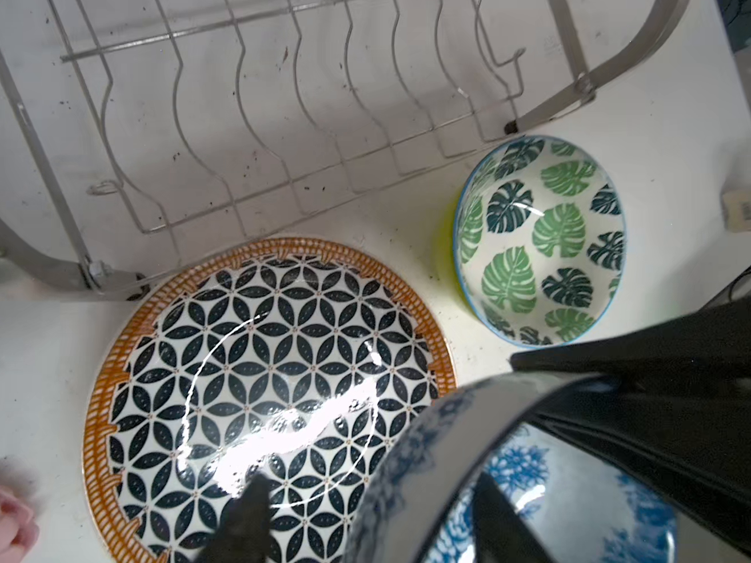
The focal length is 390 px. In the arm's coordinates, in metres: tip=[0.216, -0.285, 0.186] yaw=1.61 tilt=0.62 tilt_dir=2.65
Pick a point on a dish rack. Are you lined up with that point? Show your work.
Dish rack: pixel (205, 29)
Where the gripper would land, going straight down: (365, 492)
Gap right in the image ≈ -0.048 m
Gap up in the image ≈ 0.205 m
Image right, in the arm's axes = (cos(yaw), sin(yaw)) = (cos(1.61), sin(1.61)) = (-0.039, 0.999)
Image up, in the arm's axes = (-sin(yaw), cos(yaw)) = (-0.999, -0.039)
Move = gap right · image right + gap up · image up = -0.048 · (-0.039, 0.999) + 0.205 · (-0.999, -0.039) = (-0.203, -0.056) m
New position = tip + move = (0.216, -0.285) + (-0.203, -0.056) = (0.013, -0.341) m
Distance to move = √((-0.203)² + (-0.056)²) = 0.211 m
Lined up (within 0.02 m)? 0.211 ≥ 0.02, so no
